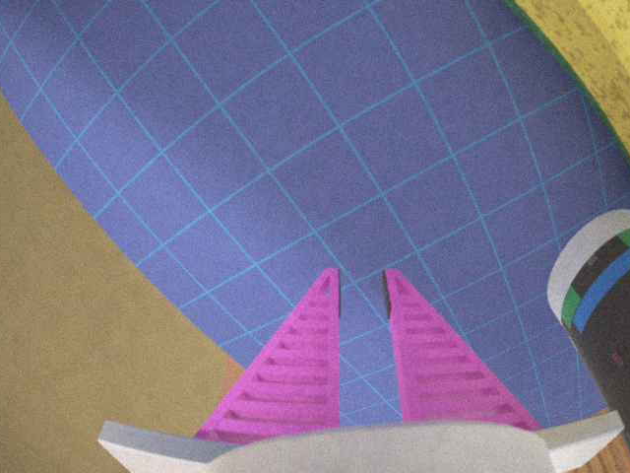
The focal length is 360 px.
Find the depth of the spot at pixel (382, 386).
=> 17.7 cm
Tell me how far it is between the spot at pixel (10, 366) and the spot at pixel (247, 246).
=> 38.2 cm
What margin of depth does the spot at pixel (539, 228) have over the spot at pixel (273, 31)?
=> 2.8 cm
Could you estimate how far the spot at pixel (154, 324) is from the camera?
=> 52.2 cm
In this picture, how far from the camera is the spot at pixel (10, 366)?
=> 28.4 cm
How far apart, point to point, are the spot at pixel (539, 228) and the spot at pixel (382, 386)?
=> 11.3 cm
